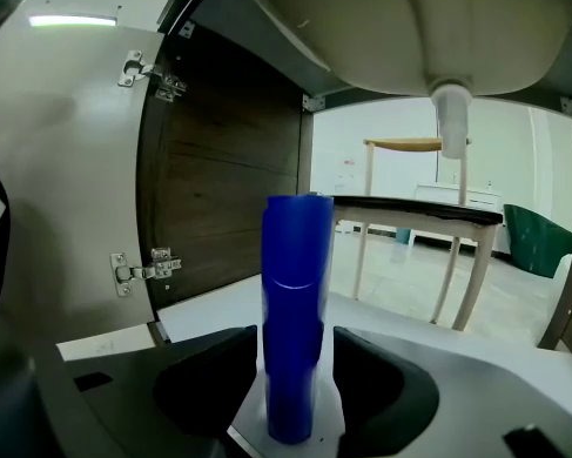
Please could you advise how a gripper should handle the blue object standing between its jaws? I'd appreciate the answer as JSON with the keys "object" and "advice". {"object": "blue cylinder-like object", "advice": "Close the jaws evenly on its sides with gentle pressure, keep it upright, and move it clear of the cabinet door and the basin-like fixture overhead."}
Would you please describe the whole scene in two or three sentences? The view is from inside or just at the opening of a cabinet, with a door on silver hinges standing open and a pale, rounded fixture with a short pipe-like piece hanging overhead. A tall blue object stands between the gripper's dark jaws. Beyond the opening is a bright room with a wooden chair with a dark seat, a pale floor and a dark green container.
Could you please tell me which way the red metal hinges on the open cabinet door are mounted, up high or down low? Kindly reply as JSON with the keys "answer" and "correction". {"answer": "There is one higher up and one lower down.", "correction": "The hinges are silver, not red."}
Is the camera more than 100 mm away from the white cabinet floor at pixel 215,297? Yes.
